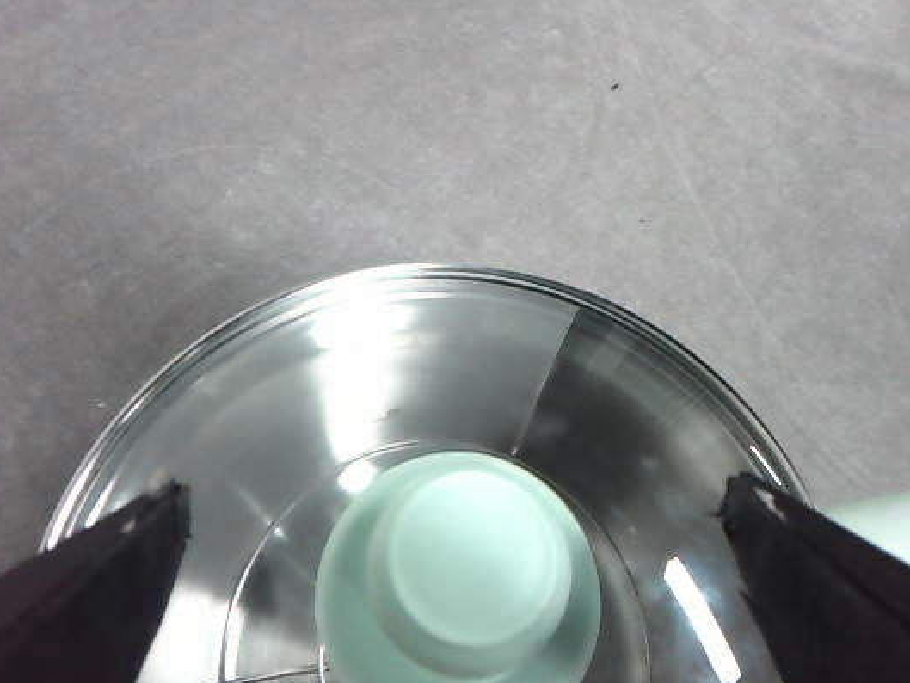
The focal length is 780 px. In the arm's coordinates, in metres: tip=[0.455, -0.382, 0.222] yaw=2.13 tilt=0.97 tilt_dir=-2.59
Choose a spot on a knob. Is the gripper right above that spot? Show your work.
Knob: at (461, 561)
Going straight down, the gripper lands at: (464, 501)
Error right in the picture ≈ -0.001 m
Error up in the picture ≈ -0.010 m
Picture right, in the arm's axes = (cos(yaw), sin(yaw)) = (cos(2.13), sin(2.13)) = (-0.531, 0.848)
Picture up, in the arm's axes = (-sin(yaw), cos(yaw)) = (-0.848, -0.531)
Move = error right · picture right + error up · picture up = -0.001 · (-0.531, 0.848) + (-0.010) · (-0.848, -0.531) = (0.009, 0.004) m
Target = tip + move = (0.455, -0.382) + (0.009, 0.004) = (0.464, -0.378) m
Length of the move = √(0.009² + 0.004²) = 0.010 m
Lined up (within 0.02 m)? 0.010 < 0.02, so yes
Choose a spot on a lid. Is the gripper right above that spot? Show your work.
Lid: at (413, 418)
Going straight down, the gripper lands at: (464, 501)
Error right in the picture ≈ -0.012 m
Error up in the picture ≈ 0.051 m
Picture right, in the arm's axes = (cos(yaw), sin(yaw)) = (cos(2.13), sin(2.13)) = (-0.531, 0.848)
Picture up, in the arm's axes = (-sin(yaw), cos(yaw)) = (-0.848, -0.531)
Move = error right · picture right + error up · picture up = -0.012 · (-0.531, 0.848) + 0.051 · (-0.848, -0.531) = (-0.037, -0.037) m
Target = tip + move = (0.455, -0.382) + (-0.037, -0.037) = (0.418, -0.419) m
Length of the move = √((-0.037)² + (-0.037)²) = 0.052 m
Lined up (within 0.02 m)? 0.052 ≥ 0.02, so no
